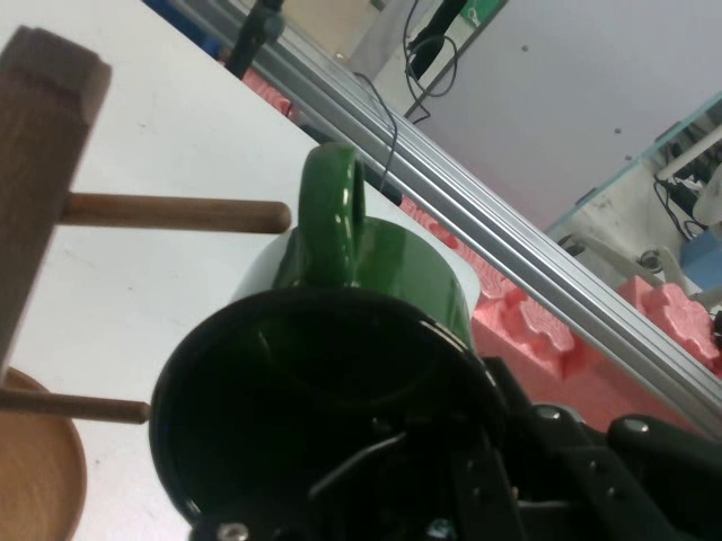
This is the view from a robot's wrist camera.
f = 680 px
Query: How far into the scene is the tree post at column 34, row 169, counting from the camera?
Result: 16.2 cm
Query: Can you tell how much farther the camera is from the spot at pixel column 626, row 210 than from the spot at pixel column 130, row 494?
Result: 215.1 cm
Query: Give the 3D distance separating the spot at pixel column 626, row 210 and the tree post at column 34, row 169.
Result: 265.8 cm
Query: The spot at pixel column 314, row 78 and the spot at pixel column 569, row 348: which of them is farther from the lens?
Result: The spot at pixel column 569, row 348
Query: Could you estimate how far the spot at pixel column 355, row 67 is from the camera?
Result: 109.3 cm
